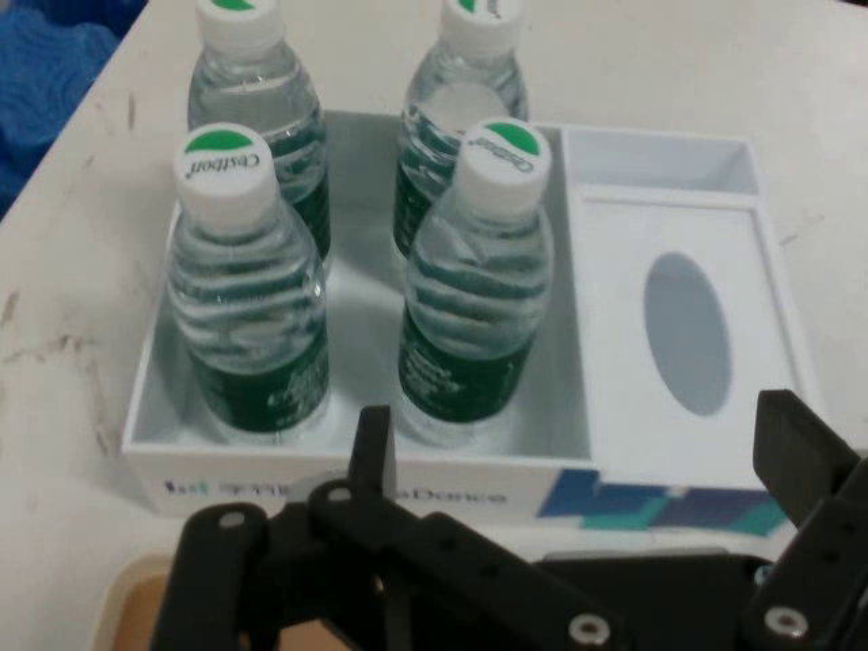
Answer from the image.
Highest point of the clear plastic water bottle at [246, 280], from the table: 0.192 m
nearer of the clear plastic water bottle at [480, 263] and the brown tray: the clear plastic water bottle
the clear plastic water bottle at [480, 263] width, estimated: 0.058 m
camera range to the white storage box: 0.394 m
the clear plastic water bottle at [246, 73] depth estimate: 0.331 m
